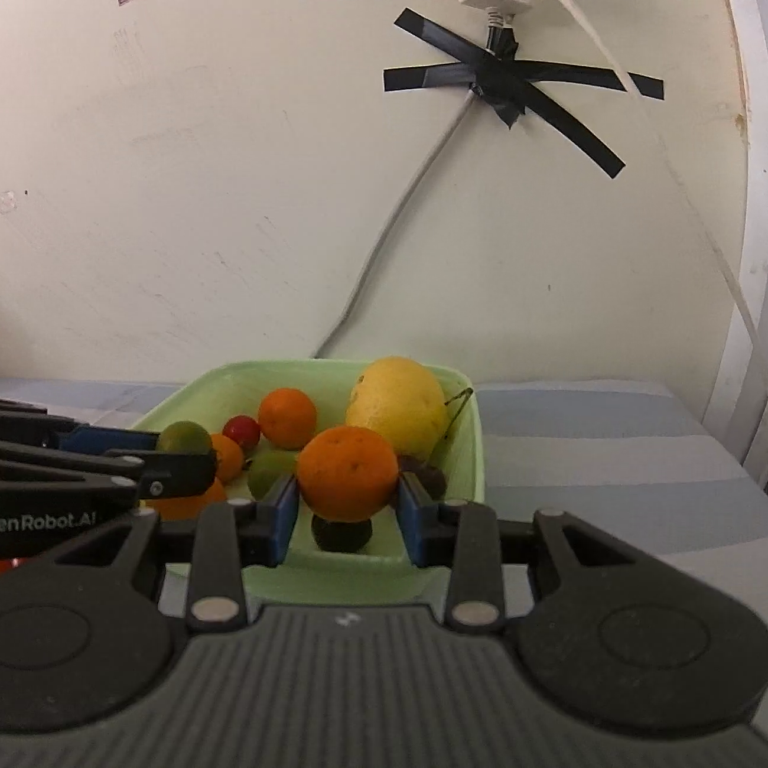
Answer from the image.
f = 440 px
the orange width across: 32 millimetres
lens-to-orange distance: 130 millimetres
